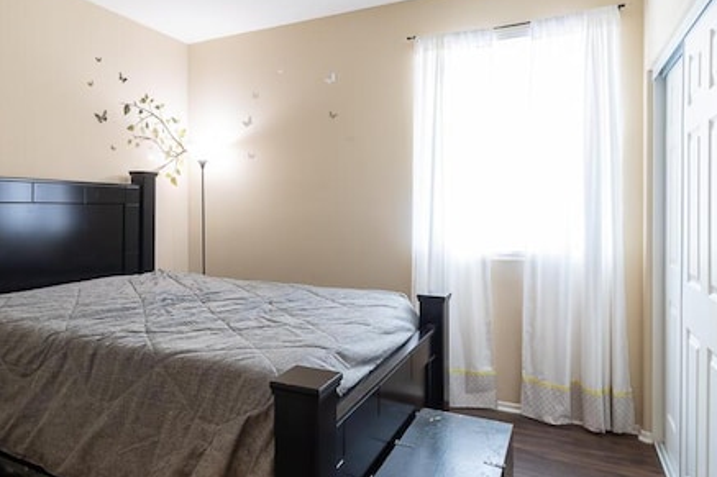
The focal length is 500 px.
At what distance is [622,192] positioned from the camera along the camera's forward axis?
3.07m

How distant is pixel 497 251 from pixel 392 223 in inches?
28.7

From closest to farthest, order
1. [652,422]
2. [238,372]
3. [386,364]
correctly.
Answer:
[238,372] < [386,364] < [652,422]

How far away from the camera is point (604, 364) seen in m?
3.08

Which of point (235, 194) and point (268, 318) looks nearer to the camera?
point (268, 318)

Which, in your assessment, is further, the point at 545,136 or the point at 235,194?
the point at 235,194

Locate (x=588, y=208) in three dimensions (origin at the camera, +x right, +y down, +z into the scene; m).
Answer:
(1.33, -0.18, 3.09)

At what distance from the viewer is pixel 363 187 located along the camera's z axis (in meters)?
3.70

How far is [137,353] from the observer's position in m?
1.69

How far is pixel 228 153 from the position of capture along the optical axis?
4.15 meters

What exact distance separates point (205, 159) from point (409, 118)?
5.91 feet

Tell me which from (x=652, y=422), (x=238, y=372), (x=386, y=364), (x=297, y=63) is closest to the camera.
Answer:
(x=238, y=372)

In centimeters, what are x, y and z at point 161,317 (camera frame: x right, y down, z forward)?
(-91, 36, 220)

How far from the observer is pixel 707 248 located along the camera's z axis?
1.94 meters

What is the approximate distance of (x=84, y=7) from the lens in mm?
3278

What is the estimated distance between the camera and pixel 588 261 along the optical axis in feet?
10.2

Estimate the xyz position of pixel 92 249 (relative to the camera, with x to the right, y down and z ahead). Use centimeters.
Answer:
(-186, 8, 328)

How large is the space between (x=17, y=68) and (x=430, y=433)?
10.3 ft

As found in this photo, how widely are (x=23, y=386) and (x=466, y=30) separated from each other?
321cm

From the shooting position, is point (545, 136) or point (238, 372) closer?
point (238, 372)

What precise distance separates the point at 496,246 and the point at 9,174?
3.12m

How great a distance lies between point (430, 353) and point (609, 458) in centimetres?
109

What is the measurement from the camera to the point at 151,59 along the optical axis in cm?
386
